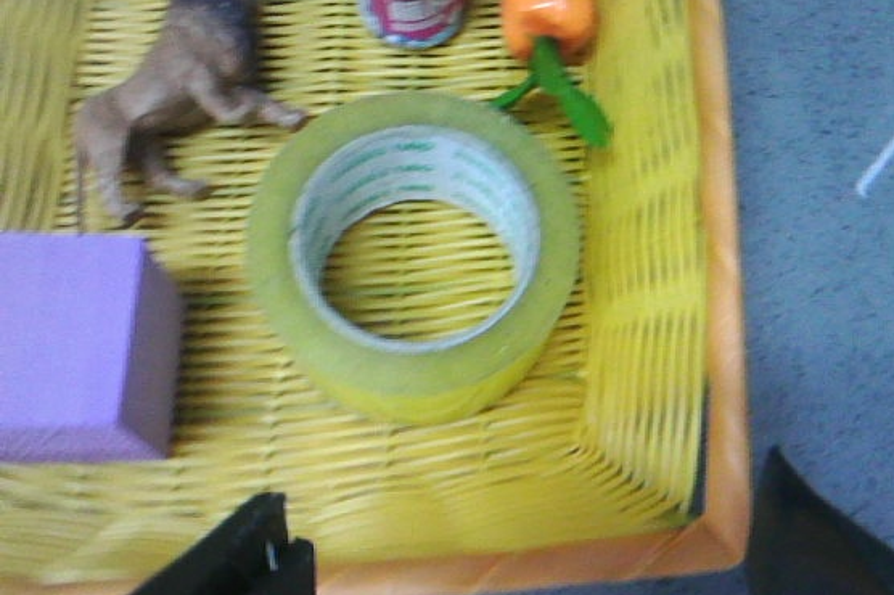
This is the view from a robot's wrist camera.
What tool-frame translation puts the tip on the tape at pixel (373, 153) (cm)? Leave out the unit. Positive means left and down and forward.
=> [+5.3, -2.9, +19.0]
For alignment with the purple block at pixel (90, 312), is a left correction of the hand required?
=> Yep
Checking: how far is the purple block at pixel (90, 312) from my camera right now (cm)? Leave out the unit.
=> 23.7
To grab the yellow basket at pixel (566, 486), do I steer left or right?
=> right
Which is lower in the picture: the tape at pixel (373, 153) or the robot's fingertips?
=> The robot's fingertips
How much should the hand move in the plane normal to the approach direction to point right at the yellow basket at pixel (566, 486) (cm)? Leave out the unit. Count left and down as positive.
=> [-1.6, +7.6]
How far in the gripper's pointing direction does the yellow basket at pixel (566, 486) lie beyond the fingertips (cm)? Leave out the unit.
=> 13.8
